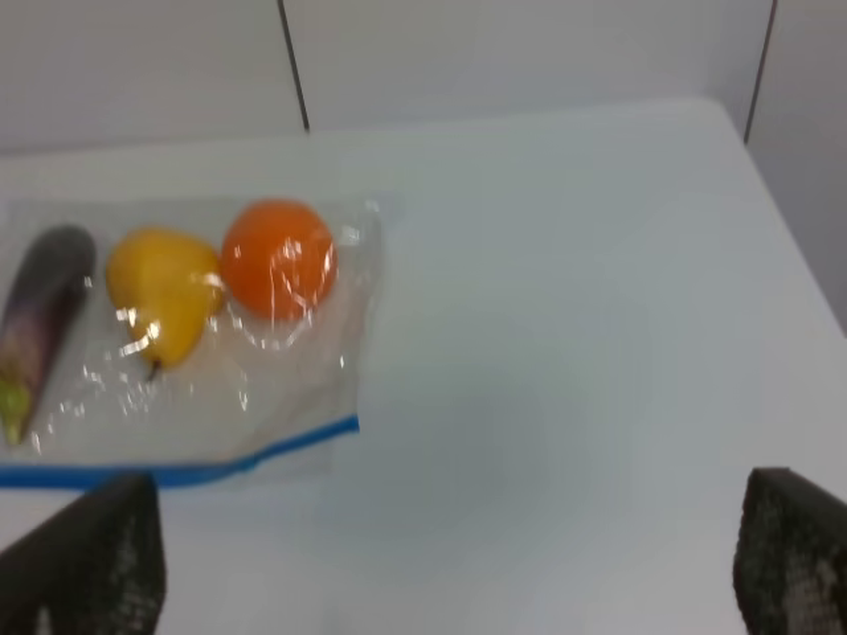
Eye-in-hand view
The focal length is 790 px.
[INFO] width (the orange): 75 millimetres
[INFO] the orange distance from lens: 501 millimetres
